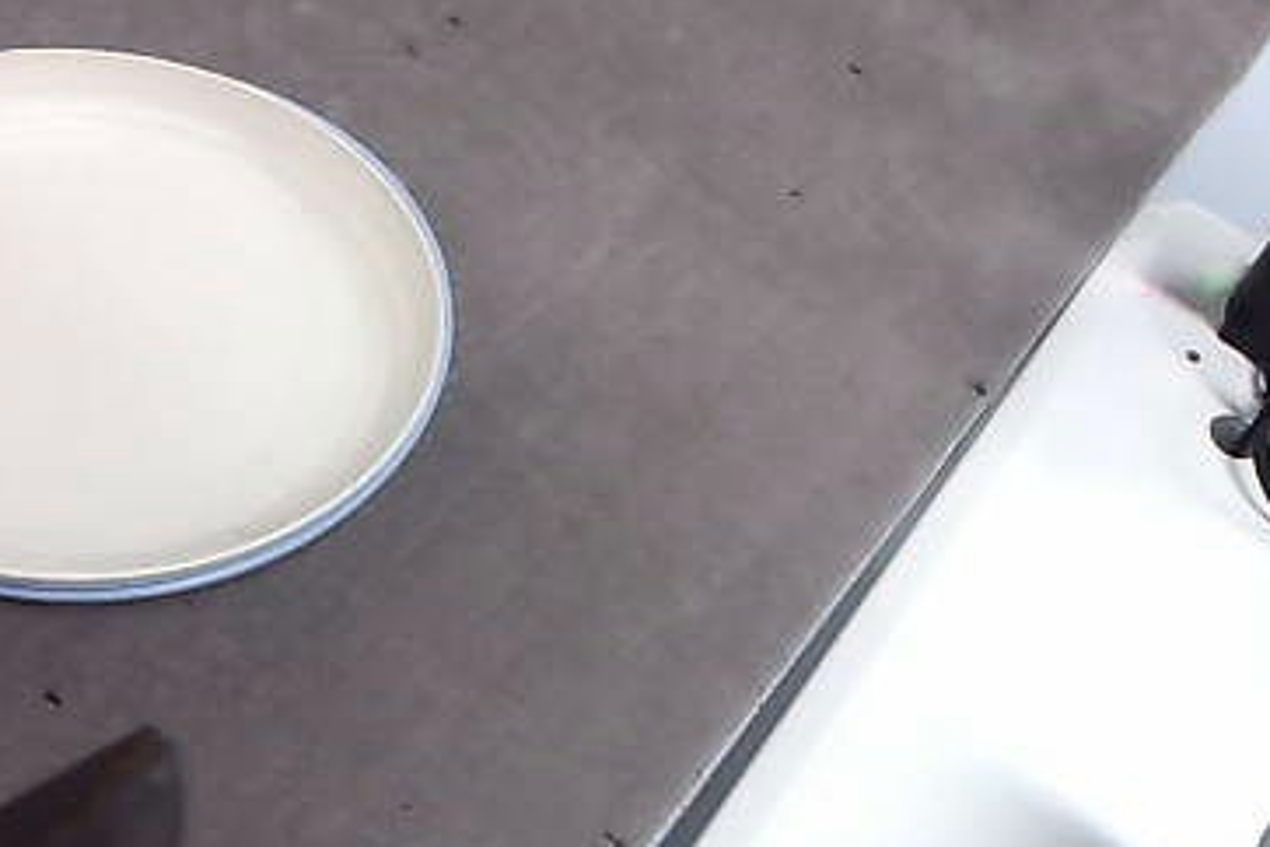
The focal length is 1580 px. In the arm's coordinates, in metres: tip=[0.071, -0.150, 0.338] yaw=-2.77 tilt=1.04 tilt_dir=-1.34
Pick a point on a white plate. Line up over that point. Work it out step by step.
White plate: at (85, 327)
Spot straight below the gripper: below the picture
Gap right in the picture: about -0.151 m
Gap up in the picture: about 0.270 m
Picture right, in the arm's axes = (cos(yaw), sin(yaw)) = (cos(-2.77), sin(-2.77)) = (-0.932, -0.363)
Picture up, in the arm's axes = (-sin(yaw), cos(yaw)) = (0.363, -0.932)
Move = gap right * picture right + gap up * picture up = -0.151 * (-0.932, -0.363) + 0.270 * (0.363, -0.932) = (0.239, -0.197) m
New position = tip + move = (0.071, -0.150) + (0.239, -0.197) = (0.310, -0.347) m
Distance to move = sqrt(0.239^2 + (-0.197)^2) = 0.310 m
Lined up before moving (within 0.02 m)? 0.310 >= 0.02, so no
